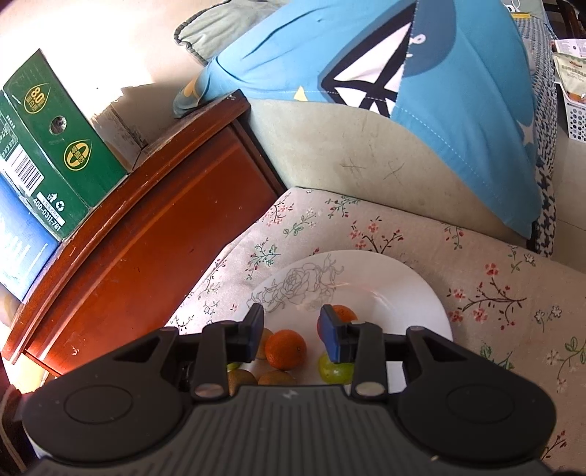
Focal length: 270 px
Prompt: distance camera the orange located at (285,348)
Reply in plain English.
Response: Approximately 18.8cm.

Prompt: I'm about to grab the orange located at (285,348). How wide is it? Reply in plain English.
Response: roughly 3.2cm

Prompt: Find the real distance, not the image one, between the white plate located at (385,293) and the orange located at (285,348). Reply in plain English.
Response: Approximately 8.6cm.

